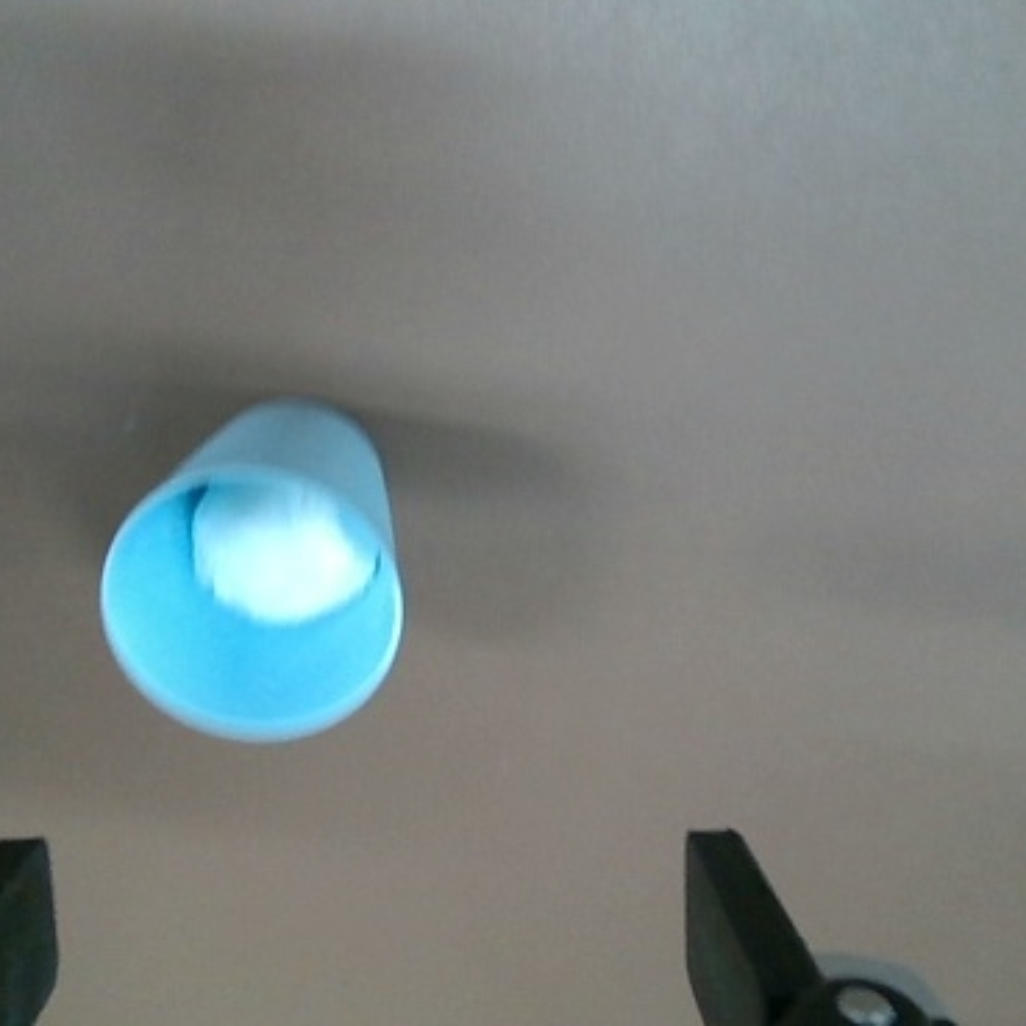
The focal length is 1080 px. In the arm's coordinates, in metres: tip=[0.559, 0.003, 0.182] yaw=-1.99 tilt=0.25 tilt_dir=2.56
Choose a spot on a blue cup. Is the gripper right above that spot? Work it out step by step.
Blue cup: pixel (248, 679)
Spot straight below the gripper: (426, 432)
Offset right in the picture ≈ -0.049 m
Offset up in the picture ≈ -0.056 m
Picture right, in the arm's axes = (cos(yaw), sin(yaw)) = (cos(-1.99), sin(-1.99)) = (-0.407, -0.913)
Picture up, in the arm's axes = (-sin(yaw), cos(yaw)) = (0.913, -0.407)
Move = offset right * picture right + offset up * picture up = -0.049 * (-0.407, -0.913) + (-0.056) * (0.913, -0.407) = (-0.031, 0.068) m
Goal = tip + move = (0.559, 0.003) + (-0.031, 0.068) = (0.528, 0.071) m
Distance to move = sqrt((-0.031)^2 + 0.068^2) = 0.075 m
Lined up (within 0.02 m)? 0.075 >= 0.02, so no
